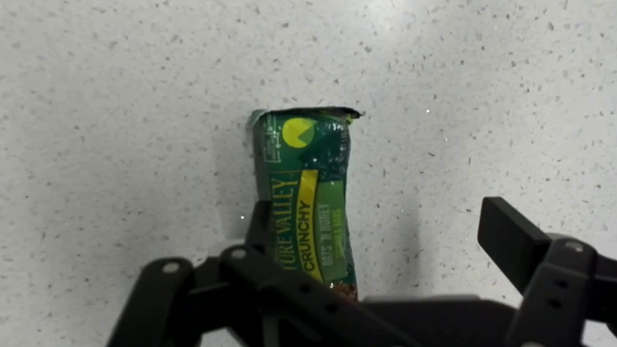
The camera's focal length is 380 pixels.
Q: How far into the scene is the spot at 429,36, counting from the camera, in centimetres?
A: It's about 18.8 centimetres away.
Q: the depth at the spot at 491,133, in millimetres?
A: Around 203 millimetres.
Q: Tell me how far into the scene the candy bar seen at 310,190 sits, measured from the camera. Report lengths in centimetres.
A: About 17.6 centimetres.
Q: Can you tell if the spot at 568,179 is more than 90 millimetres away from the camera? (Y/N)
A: Y
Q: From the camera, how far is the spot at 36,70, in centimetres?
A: Maybe 17.6 centimetres.
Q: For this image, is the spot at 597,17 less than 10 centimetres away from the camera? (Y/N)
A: N
